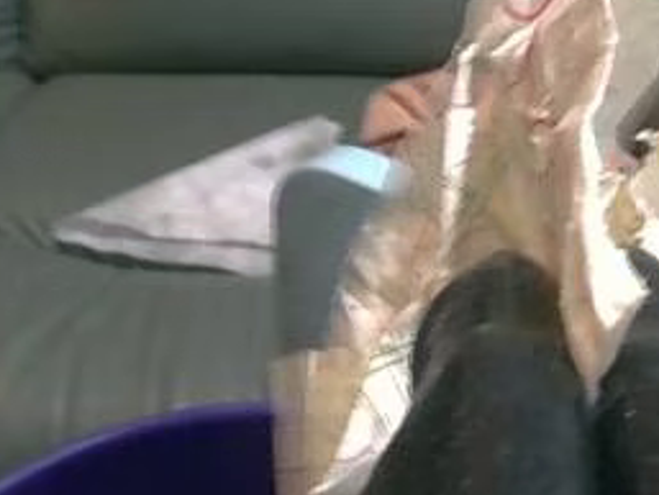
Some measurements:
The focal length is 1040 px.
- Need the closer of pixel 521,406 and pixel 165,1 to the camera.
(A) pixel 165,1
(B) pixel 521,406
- (B) pixel 521,406
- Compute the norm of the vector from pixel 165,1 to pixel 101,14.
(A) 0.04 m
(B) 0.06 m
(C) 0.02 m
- (B) 0.06 m
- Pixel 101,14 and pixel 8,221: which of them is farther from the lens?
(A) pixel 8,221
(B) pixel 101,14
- (B) pixel 101,14
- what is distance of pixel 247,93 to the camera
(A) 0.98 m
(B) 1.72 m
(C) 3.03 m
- (A) 0.98 m
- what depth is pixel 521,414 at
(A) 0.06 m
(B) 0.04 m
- (A) 0.06 m
